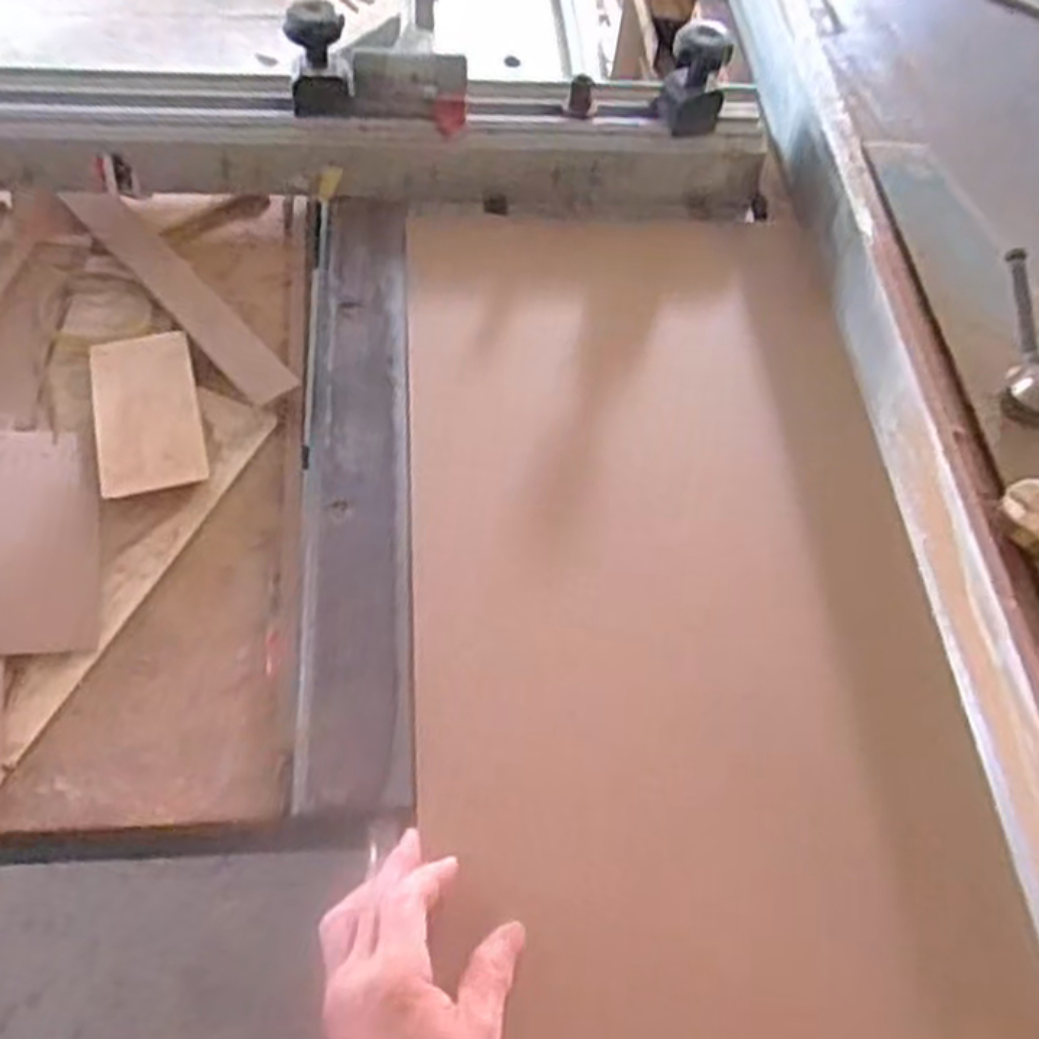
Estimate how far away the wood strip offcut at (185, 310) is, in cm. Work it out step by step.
Edge pixels: (86, 192), (281, 397)
True span ≈ 22.3 cm
Span in pixels = √((281 − 86)² + (397 − 192)²) = 283 px
Focal length ≈ 1070 px
Distance = focal length × true span ÷ span in pixels = 1070 × 22.3 ÷ 283 = 84.3 cm
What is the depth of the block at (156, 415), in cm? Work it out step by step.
Edge pixels: (130, 339), (156, 492)
True span ≈ 11.2 cm
Span in pixels = √((156 − 130)² + (492 − 339)²) = 155 px
Distance = focal length × true span ÷ span in pixels = 1070 × 11.2 ÷ 155 = 77.3 cm
